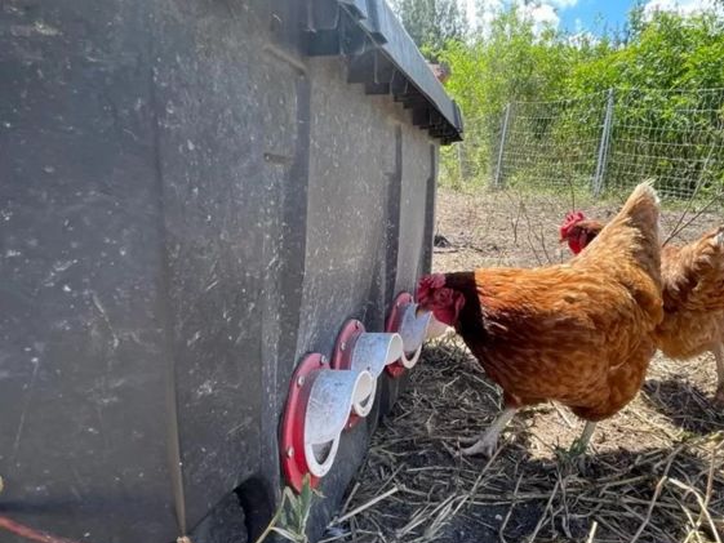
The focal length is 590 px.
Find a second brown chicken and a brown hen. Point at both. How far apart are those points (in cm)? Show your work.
Second brown chicken: pixel (687, 296), depth ≈ 96.5 cm
Brown hen: pixel (562, 323), depth ≈ 72.1 cm
Difference in the image plane ≈ 26.8 cm
Depth difference = 96.5 − 72.1 = 24.4 cm
Distance = √(difference in the image plane² + depth difference²) = √(26.8² + 24.4²) = 36.2 cm
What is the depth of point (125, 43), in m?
0.337
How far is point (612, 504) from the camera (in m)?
0.703
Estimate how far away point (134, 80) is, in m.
0.340
